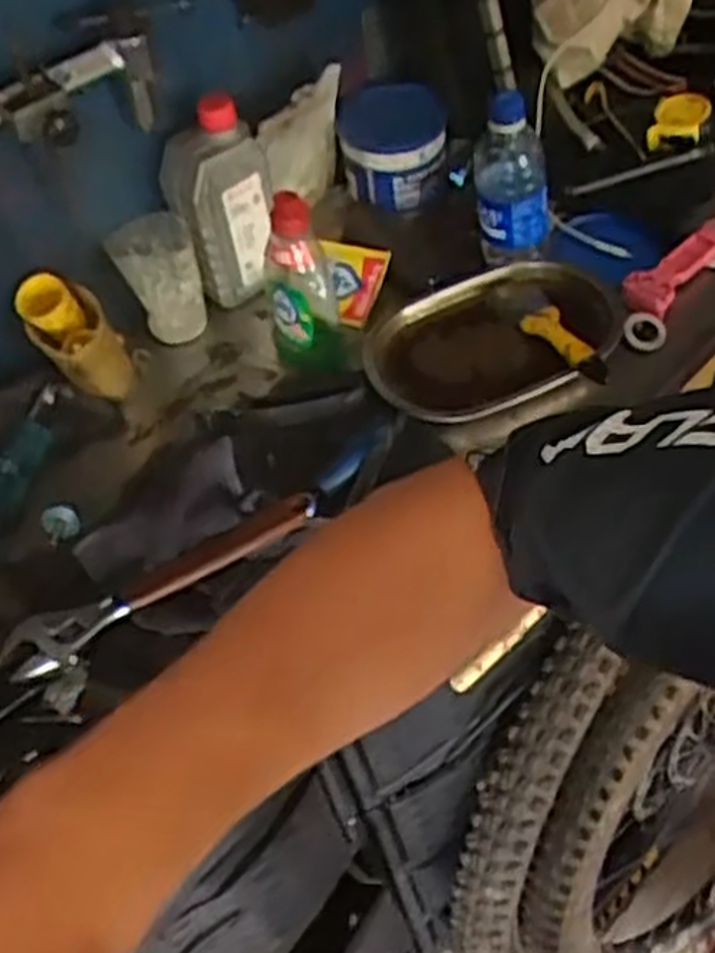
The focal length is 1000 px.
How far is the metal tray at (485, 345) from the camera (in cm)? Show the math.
Edges: (371, 385), (611, 292)
Physical size ≈ 22.5 cm
Apparent size = sqrt((611 - 371)^2 + (385 - 292)^2) = 257 px
Depth = focal length * physical size / apparent size = 1000 * 22.5 / 257 = 87.5 cm
